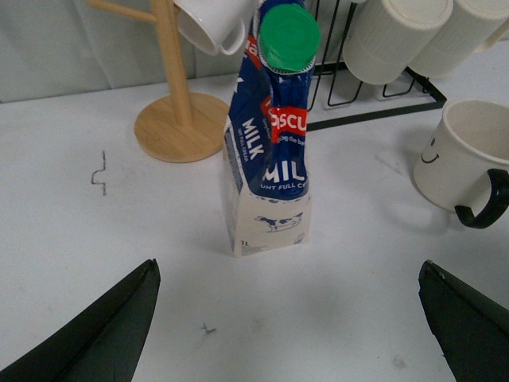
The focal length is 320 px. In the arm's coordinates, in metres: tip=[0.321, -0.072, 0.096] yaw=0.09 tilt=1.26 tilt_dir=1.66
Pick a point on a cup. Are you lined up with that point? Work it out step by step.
Cup: at (465, 159)
Going straight down, the gripper lands: below the image
Error right in the image: about 0.183 m
Error up in the image: about 0.165 m
Image right, in the arm's axes = (cos(yaw), sin(yaw)) = (cos(0.09), sin(0.09)) = (0.996, 0.090)
Image up, in the arm's axes = (-sin(yaw), cos(yaw)) = (-0.090, 0.996)
Move = error right * image right + error up * image up = 0.183 * (0.996, 0.090) + 0.165 * (-0.090, 0.996) = (0.167, 0.181) m
Goal = tip + move = (0.321, -0.072) + (0.167, 0.181) = (0.488, 0.109) m
Distance to move = sqrt(0.167^2 + 0.181^2) = 0.246 m
Lined up (within 0.02 m)? 0.246 >= 0.02, so no
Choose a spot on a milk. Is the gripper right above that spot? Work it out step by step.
Milk: at (274, 151)
Going straight down, the gripper lands: below the image
Error right in the image: about 0.002 m
Error up in the image: about 0.093 m
Image right, in the arm's axes = (cos(yaw), sin(yaw)) = (cos(0.09), sin(0.09)) = (0.996, 0.090)
Image up, in the arm's axes = (-sin(yaw), cos(yaw)) = (-0.090, 0.996)
Move = error right * image right + error up * image up = 0.002 * (0.996, 0.090) + 0.093 * (-0.090, 0.996) = (-0.006, 0.093) m
Goal = tip + move = (0.321, -0.072) + (-0.006, 0.093) = (0.315, 0.021) m
Distance to move = sqrt((-0.006)^2 + 0.093^2) = 0.093 m
Lined up (within 0.02 m)? 0.093 >= 0.02, so no
